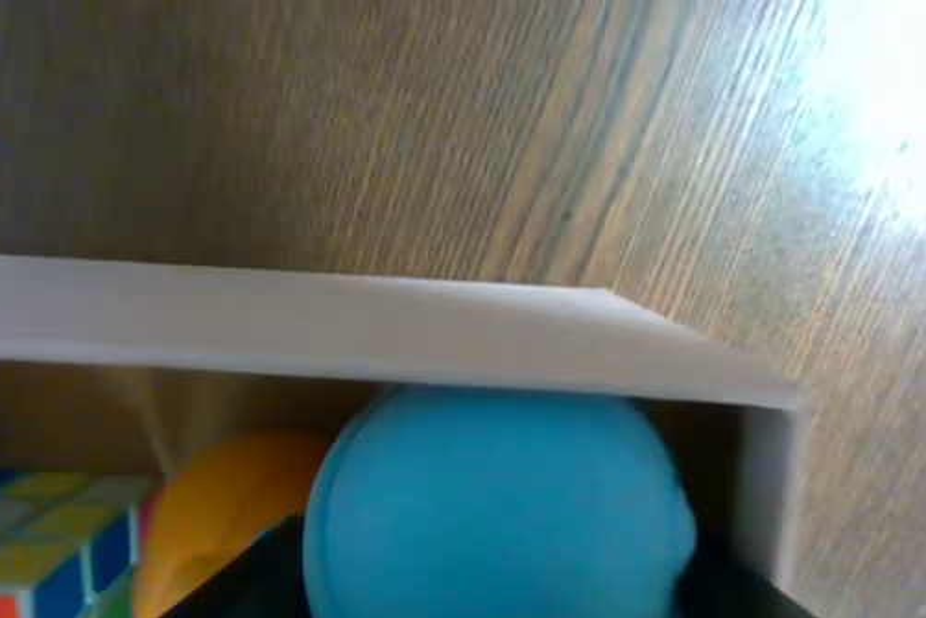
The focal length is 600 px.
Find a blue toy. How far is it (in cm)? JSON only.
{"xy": [500, 535], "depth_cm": 7.3}
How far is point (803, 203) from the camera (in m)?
0.168
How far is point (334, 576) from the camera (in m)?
0.074
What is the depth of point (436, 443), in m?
0.077
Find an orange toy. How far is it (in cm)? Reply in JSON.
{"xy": [238, 489], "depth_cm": 13.1}
